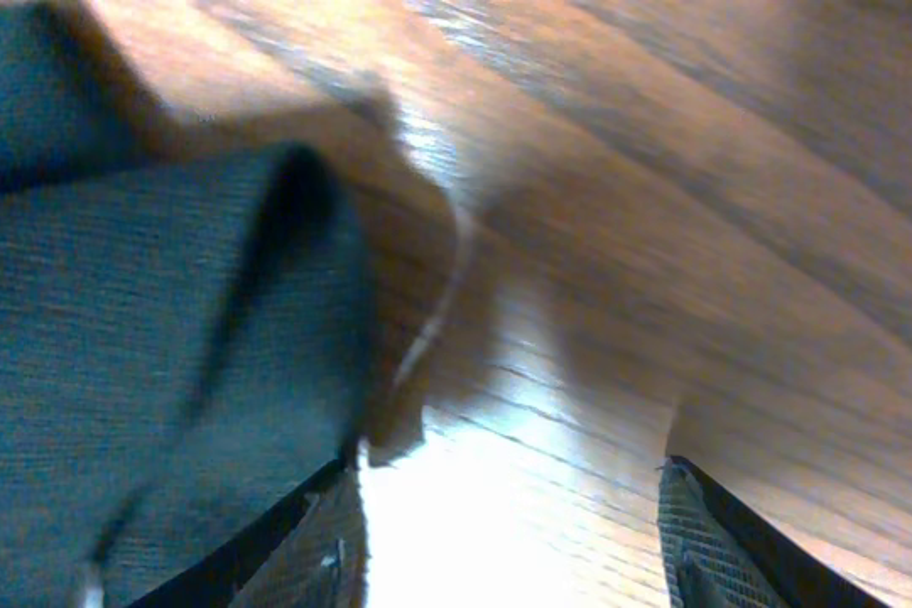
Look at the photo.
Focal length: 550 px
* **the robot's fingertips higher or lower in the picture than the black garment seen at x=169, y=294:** lower
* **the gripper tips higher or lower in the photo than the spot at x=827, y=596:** higher
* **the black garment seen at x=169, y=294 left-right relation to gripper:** left
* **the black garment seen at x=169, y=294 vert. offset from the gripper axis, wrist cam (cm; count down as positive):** -3.8
